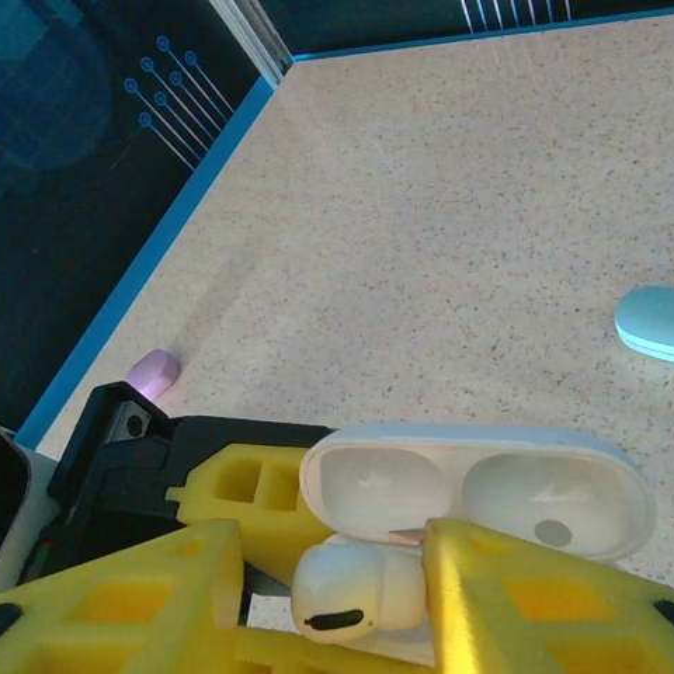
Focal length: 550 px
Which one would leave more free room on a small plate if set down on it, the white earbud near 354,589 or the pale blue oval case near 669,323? the white earbud
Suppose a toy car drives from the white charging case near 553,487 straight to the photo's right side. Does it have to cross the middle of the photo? no
